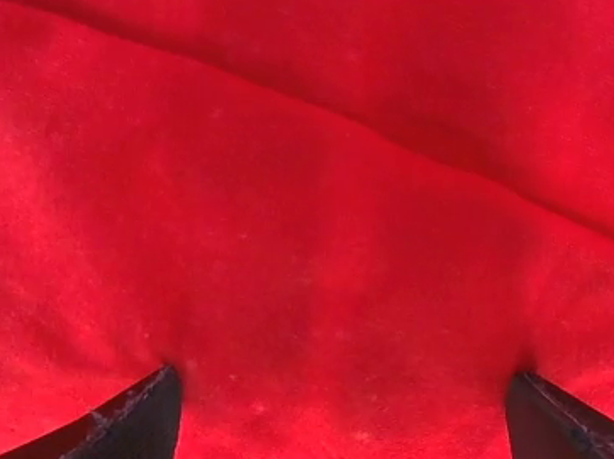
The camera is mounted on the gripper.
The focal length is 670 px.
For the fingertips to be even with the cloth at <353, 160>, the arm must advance 1.7 centimeters.
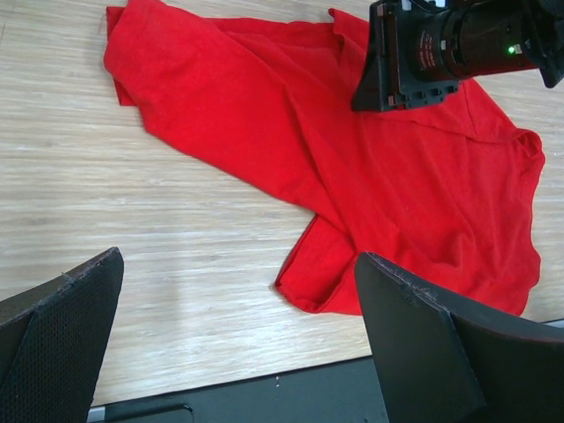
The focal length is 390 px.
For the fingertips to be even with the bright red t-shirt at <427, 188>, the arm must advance 24.7 centimeters.
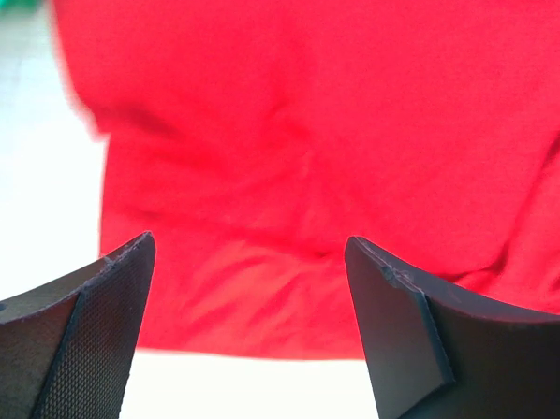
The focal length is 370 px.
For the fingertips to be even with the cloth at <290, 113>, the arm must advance 15.7 centimeters.
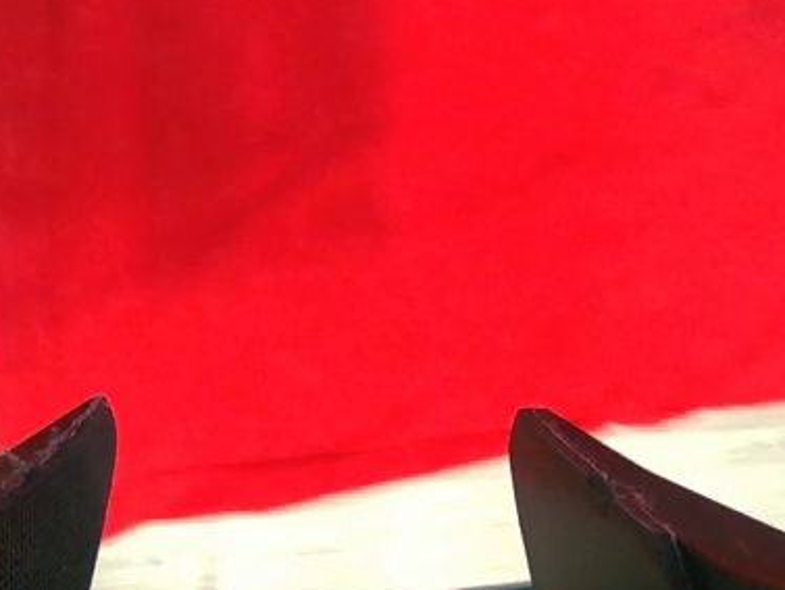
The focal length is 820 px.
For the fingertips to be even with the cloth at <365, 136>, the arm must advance 8.5 centimeters.
